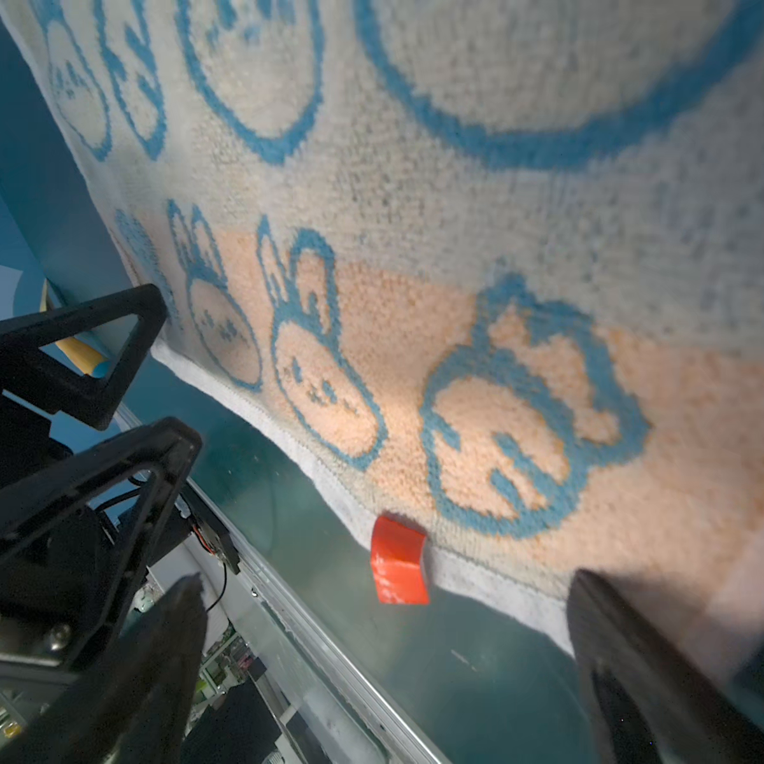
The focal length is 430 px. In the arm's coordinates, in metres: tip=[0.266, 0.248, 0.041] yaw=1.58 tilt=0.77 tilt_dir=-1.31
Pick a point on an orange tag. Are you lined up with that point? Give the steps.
Orange tag: pixel (397, 545)
Where the gripper would land if lowered vertically: (450, 512)
Error right in the image ≈ -0.011 m
Error up in the image ≈ -0.020 m
Image right, in the arm's axes = (cos(yaw), sin(yaw)) = (cos(1.58), sin(1.58)) = (-0.009, 1.000)
Image up, in the arm's axes = (-sin(yaw), cos(yaw)) = (-1.000, -0.009)
Move = error right × image right + error up × image up = -0.011 × (-0.009, 1.000) + (-0.020) × (-1.000, -0.009) = (0.020, -0.011) m
Goal = tip + move = (0.266, 0.248) + (0.020, -0.011) = (0.286, 0.237) m
Length of the move = √(0.020² + (-0.011)²) = 0.023 m
Lined up (within 0.02 m)? 0.023 ≥ 0.02, so no
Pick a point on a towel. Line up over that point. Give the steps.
Towel: pixel (524, 250)
Where the gripper would land if lowered vertically: (450, 512)
Error right in the image ≈ 0.006 m
Error up in the image ≈ 0.070 m
Image right, in the arm's axes = (cos(yaw), sin(yaw)) = (cos(1.58), sin(1.58)) = (-0.009, 1.000)
Image up, in the arm's axes = (-sin(yaw), cos(yaw)) = (-1.000, -0.009)
Move = error right × image right + error up × image up = 0.006 × (-0.009, 1.000) + 0.070 × (-1.000, -0.009) = (-0.070, 0.005) m
Goal = tip + move = (0.266, 0.248) + (-0.070, 0.005) = (0.196, 0.253) m
Length of the move = √((-0.070)² + 0.005²) = 0.070 m
Already lined up (within 0.02 m)? 0.070 ≥ 0.02, so no
